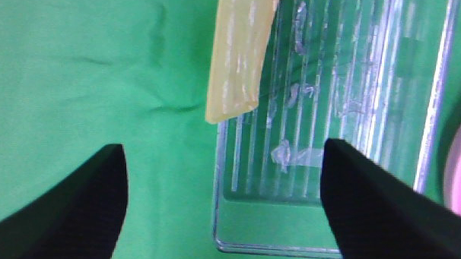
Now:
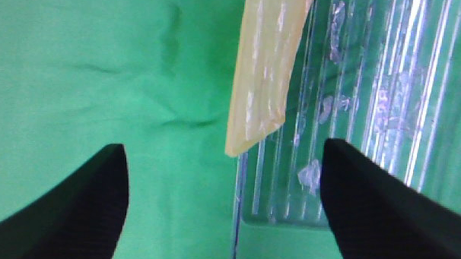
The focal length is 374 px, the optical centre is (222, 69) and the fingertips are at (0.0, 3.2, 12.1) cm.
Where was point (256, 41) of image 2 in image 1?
[230, 30]
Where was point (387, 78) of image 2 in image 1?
[344, 68]
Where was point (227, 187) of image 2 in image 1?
[209, 166]
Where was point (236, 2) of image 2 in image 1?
[214, 3]
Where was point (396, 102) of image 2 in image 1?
[353, 89]
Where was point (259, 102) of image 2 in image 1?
[234, 84]
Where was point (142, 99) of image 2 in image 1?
[133, 88]
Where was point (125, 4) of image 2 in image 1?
[117, 4]
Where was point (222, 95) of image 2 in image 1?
[204, 84]
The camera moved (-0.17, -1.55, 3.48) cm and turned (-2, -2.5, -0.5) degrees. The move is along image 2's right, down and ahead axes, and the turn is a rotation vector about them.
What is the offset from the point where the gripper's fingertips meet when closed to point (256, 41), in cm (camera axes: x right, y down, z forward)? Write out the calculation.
Match in image 1: (230, 30)
Lens distortion: small
Corrected for the turn = (230, 30) rotated by (2, 2.5, 0.5) degrees = (247, 17)
Parallax in y = 17 − 41 = -24 px
Pixels from centre = 17 − 69 = -52 px
Depth = (focal length × move down − pixels from centre × move ahead) / parallax = (374 × (-1.55) − (-52) × 3.48) / (-24) = (-579.7 − (-180.96)) / (-24) = -398.74 / (-24) = 16.6 cm
Right of the camera = (x − centre x) × depth / focal length = (256 − 222) × 16.6 / 374 = 1.5 cm
Down from the camera = (y − centre y) × depth / focal length = (41 − 69) × 16.6 / 374 = -1.2 cm
Offset = (right, down, depth) − fingertips = (1.5, -1.2, 16.6) − (0.0, 3.2, 12.1) = (1.5, -4.4, 4.5) cm
Between the fingers? no
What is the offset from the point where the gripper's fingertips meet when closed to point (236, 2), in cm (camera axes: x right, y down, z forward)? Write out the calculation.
Match in image 1: (214, 3)
Lens distortion: small
Corrected for the turn = (214, 3) rotated by (2, 2.5, 0.5) degrees = (231, -11)
Parallax in y = -11 − 2 = -13 px
Pixels from centre = -11 − 69 = -80 px
Depth = (focal length × move down − pixels from centre × move ahead) / parallax = (374 × (-1.55) − (-80) × 3.48) / (-13) = (-579.7 − (-278.4)) / (-13) = -301.3 / (-13) = 23.2 cm
Right of the camera = (x − centre x) × depth / focal length = (236 − 222) × 23.2 / 374 = 0.9 cm
Down from the camera = (y − centre y) × depth / focal length = (2 − 69) × 23.2 / 374 = -4.2 cm
Offset = (right, down, depth) − fingertips = (0.9, -4.2, 23.2) − (0.0, 3.2, 12.1) = (0.9, -7.4, 11.1) cm
Between the fingers? no
